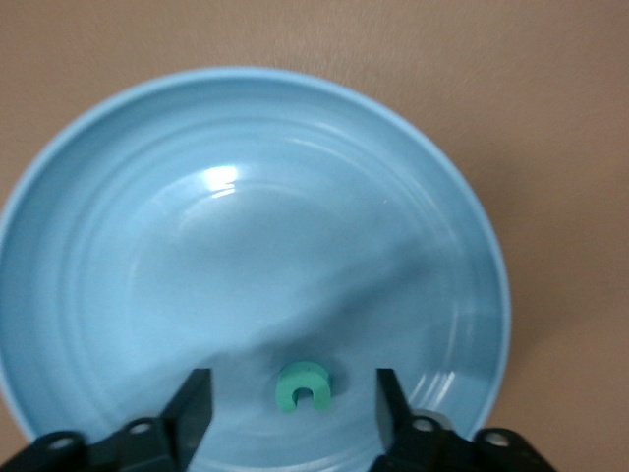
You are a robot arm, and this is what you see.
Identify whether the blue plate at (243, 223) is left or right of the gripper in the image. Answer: left
